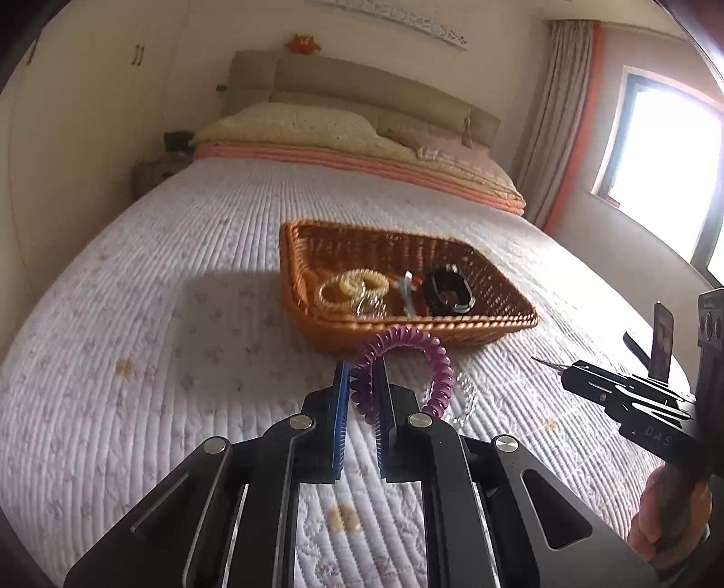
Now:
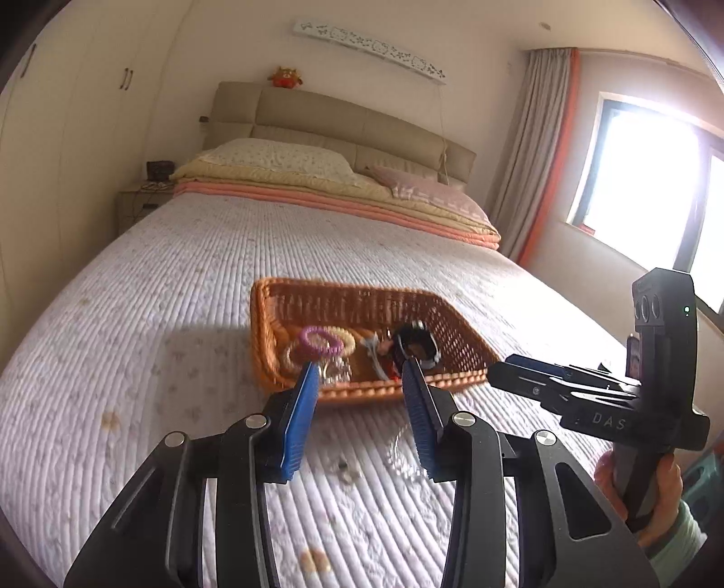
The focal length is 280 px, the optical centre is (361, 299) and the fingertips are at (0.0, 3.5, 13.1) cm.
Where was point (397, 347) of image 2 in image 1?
[432, 288]
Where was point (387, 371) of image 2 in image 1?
[421, 313]
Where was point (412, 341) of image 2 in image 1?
[445, 288]
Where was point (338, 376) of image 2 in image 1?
[372, 314]
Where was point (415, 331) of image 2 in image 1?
[449, 275]
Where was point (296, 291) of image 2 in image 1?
[325, 234]
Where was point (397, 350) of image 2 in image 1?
[431, 292]
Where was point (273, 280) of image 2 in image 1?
[302, 222]
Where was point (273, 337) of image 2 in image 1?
[302, 279]
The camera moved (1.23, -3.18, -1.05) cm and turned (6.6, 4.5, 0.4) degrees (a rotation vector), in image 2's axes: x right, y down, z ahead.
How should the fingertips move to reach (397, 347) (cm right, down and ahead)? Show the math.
Same point in image 1: (432, 288)
Lens distortion: small
Without the rotation = (432, 288) rotated by (-6.6, -4.5, -0.4) degrees = (409, 320)
Shift in y = 320 - 347 = -27 px
Pixels from centre = 320 - 299 = 21 px
Depth = (focal length · move down - pixels from centre · move ahead) / shift = (280 · (-3.18) - 21 · (-1.05)) / (-27) = (-890.4 - (-22.05)) / (-27) = -868.35 / (-27) = 32.2 cm
Right of the camera = (x - centre x) · depth / focal length = (397 - 361) · 32.2 / 280 = 4.1 cm
Down from the camera = (y - centre y) · depth / focal length = (347 - 299) · 32.2 / 280 = 5.5 cm
From the fingertips = (right, down, depth) - fingertips = (4.1, 5.5, 32.2) - (0.0, 3.5, 13.1) = (4.1, 2.0, 19.1) cm
Is that point where the fingertips would close? no
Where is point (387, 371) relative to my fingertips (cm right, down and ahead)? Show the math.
Same point in image 1: (421, 313)
Lens distortion: too large to triangulate
Estimated depth ≈ 31.0 cm
Right of the camera ≈ 2.9 cm
Down from the camera ≈ 8.2 cm
From the fingertips = (right, down, depth) - fingertips = (2.9, 8.2, 31.0) - (0.0, 3.5, 13.1) = (2.9, 4.7, 17.9) cm
Is that point where the fingertips would close? no
